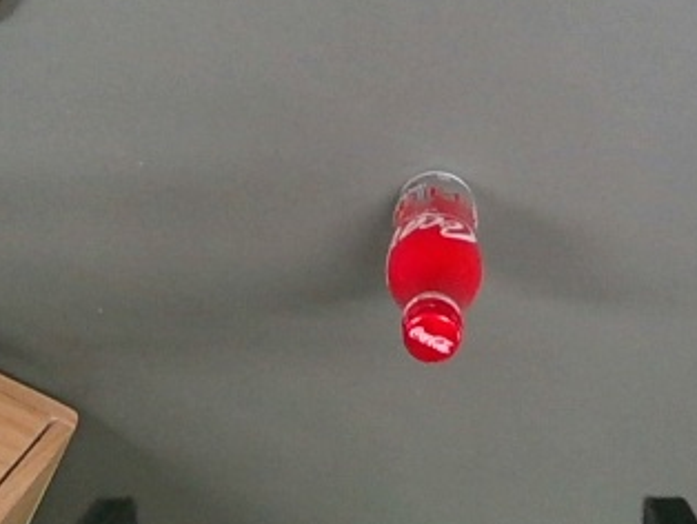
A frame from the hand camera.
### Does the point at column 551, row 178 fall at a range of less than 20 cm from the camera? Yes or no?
No

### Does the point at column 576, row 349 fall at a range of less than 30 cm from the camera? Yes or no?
No

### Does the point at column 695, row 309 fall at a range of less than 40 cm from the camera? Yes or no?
No

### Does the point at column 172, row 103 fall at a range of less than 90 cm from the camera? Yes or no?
Yes

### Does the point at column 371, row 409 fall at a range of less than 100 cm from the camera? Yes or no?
Yes

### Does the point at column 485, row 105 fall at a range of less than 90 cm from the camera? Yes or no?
Yes

